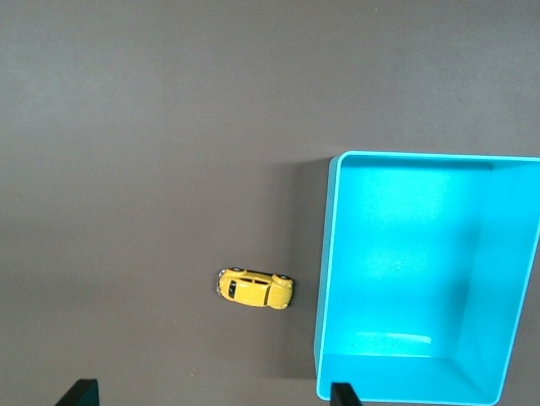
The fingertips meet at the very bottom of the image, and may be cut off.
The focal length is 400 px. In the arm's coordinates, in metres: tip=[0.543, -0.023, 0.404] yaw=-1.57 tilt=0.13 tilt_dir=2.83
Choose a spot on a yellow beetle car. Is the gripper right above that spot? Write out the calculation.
Yellow beetle car: at (250, 288)
Going straight down, the gripper lands at: (245, 219)
Error right in the image ≈ 0.006 m
Error up in the image ≈ -0.091 m
Image right, in the arm's axes = (cos(yaw), sin(yaw)) = (cos(-1.57), sin(-1.57)) = (0.001, -1.000)
Image up, in the arm's axes = (-sin(yaw), cos(yaw)) = (1.000, 0.001)
Move = error right × image right + error up × image up = 0.006 × (0.001, -1.000) + (-0.091) × (1.000, 0.001) = (-0.091, -0.006) m
Target = tip + move = (0.543, -0.023) + (-0.091, -0.006) = (0.452, -0.029) m
Distance to move = √((-0.091)² + (-0.006)²) = 0.091 m
Lined up (within 0.02 m)? 0.091 ≥ 0.02, so no
